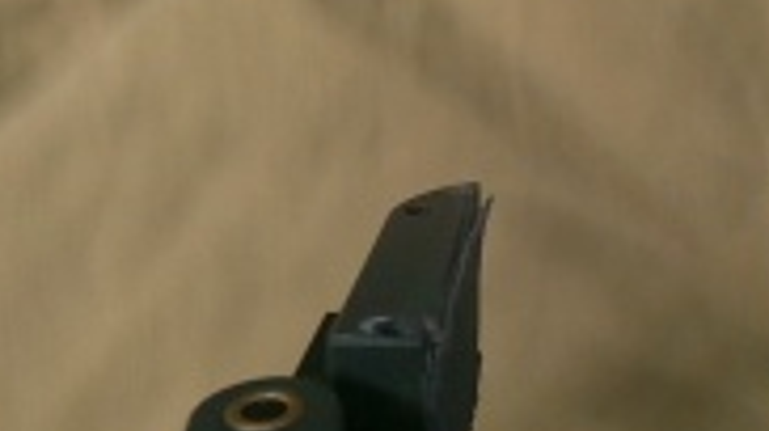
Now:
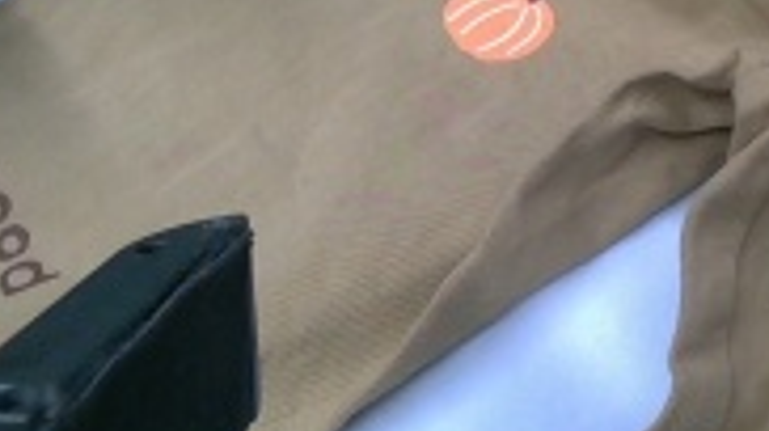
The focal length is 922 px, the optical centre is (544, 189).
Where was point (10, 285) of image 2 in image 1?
out of view
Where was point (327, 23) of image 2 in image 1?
out of view
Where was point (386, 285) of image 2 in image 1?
out of view
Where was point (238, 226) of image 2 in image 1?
on the gripper
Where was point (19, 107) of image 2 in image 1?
out of view
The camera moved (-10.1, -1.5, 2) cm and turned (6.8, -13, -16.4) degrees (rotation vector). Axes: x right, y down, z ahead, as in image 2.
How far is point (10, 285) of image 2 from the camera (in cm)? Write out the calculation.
Match in image 1: out of view, so can't triangulate
Depth ~ 19.4 cm
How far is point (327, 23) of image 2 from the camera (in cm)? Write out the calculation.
Match in image 1: out of view, so can't triangulate
Depth ~ 22.2 cm
